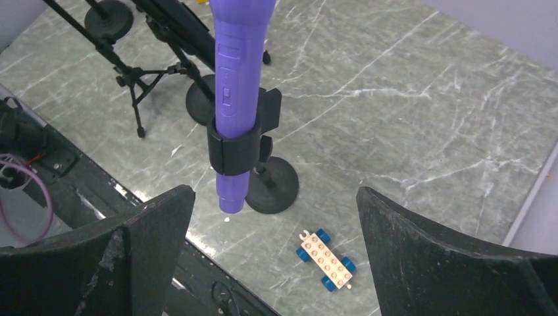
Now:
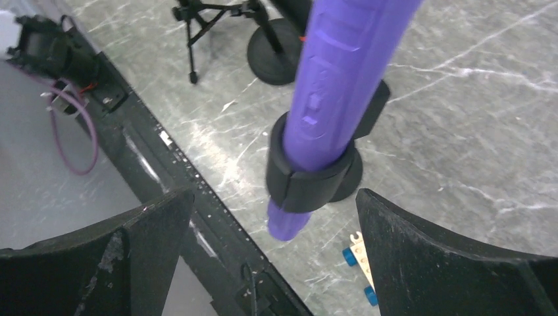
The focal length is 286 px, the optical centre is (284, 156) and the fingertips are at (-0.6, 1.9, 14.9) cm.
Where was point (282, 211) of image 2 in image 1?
[225, 180]
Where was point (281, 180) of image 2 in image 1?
[218, 147]
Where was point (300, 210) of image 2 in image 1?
[236, 172]
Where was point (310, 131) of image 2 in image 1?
[229, 111]
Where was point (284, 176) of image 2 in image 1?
[218, 142]
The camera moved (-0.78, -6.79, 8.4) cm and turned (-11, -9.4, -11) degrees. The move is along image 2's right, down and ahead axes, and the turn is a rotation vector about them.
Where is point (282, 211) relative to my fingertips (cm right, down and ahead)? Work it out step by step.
Same point in image 1: (225, 180)
Lens distortion: small
Without the rotation = (225, 180) rotated by (11, 9.4, 11) degrees = (274, 118)
Parallax in y = 118 - 211 = -93 px
Pixels from centre = 118 - 156 = -38 px
Depth = (focal length × move down - pixels from centre × move ahead) / parallax = (286 × (-6.79) - (-38) × 8.4) / (-93) = (-1941.94 - (-319.2)) / (-93) = -1622.74 / (-93) = 17.4 cm
Right of the camera = (x - centre x) × depth / focal length = (282 - 284) × 17.4 / 286 = -0.1 cm
Down from the camera = (y - centre y) × depth / focal length = (211 - 156) × 17.4 / 286 = 3.3 cm
Offset = (right, down, depth) - fingertips = (-0.1, 3.3, 17.4) - (-0.6, 1.9, 14.9) = (0.5, 1.4, 2.5) cm
Would closing now pinch that exact spot? no
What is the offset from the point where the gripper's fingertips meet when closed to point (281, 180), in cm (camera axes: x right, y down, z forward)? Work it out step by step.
Same point in image 1: (218, 147)
Lens distortion: small
Without the rotation = (218, 147) rotated by (11, 9.4, 11) degrees = (273, 84)
Parallax in y = 84 - 180 = -96 px
Pixels from centre = 84 - 156 = -72 px
Depth = (focal length × move down - pixels from centre × move ahead) / parallax = (286 × (-6.79) - (-72) × 8.4) / (-96) = (-1941.94 - (-604.8)) / (-96) = -1337.14 / (-96) = 13.9 cm
Right of the camera = (x - centre x) × depth / focal length = (281 - 284) × 13.9 / 286 = -0.1 cm
Down from the camera = (y - centre y) × depth / focal length = (180 - 156) × 13.9 / 286 = 1.2 cm
Offset = (right, down, depth) - fingertips = (-0.1, 1.2, 13.9) - (-0.6, 1.9, 14.9) = (0.5, -0.7, -1.0) cm
Would closing now pinch that exact spot? maybe
